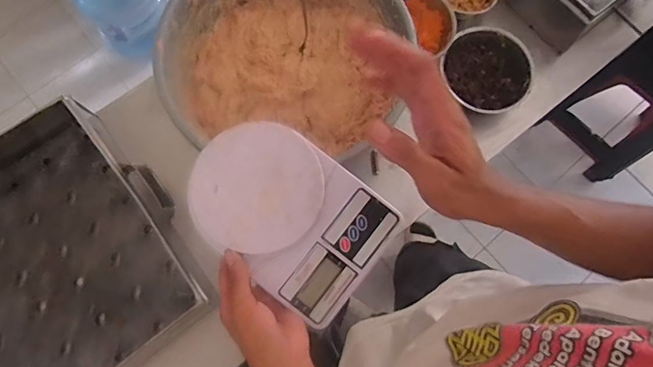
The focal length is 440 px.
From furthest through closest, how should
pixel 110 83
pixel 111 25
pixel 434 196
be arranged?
1. pixel 110 83
2. pixel 111 25
3. pixel 434 196

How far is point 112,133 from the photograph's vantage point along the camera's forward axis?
2.561ft

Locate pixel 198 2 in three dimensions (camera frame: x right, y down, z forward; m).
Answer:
(-0.200, -0.283, 0.691)

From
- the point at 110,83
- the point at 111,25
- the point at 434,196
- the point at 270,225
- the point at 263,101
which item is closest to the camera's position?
the point at 434,196

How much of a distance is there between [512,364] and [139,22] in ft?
5.294

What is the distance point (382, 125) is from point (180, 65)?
0.486m

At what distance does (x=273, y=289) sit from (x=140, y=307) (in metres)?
0.342

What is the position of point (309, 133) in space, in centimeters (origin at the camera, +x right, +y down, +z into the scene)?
(-2.7, -7.9, 69.7)

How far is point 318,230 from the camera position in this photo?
1.521 ft

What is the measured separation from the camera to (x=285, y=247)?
45.9 centimetres

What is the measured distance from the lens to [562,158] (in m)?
1.616

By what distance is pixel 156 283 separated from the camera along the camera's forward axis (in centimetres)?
70.3

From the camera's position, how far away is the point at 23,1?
1.705 meters

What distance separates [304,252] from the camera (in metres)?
0.461

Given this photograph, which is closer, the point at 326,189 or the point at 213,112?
the point at 326,189

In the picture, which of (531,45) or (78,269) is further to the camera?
(531,45)

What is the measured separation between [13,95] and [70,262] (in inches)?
49.50

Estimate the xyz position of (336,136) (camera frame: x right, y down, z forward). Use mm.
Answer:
(16, -74, 704)

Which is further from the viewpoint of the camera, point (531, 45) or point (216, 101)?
point (531, 45)

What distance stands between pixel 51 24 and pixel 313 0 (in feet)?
4.654

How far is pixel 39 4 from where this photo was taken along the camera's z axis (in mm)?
1701

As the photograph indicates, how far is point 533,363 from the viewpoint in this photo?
0.319 m

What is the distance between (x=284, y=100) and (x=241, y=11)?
0.605 ft
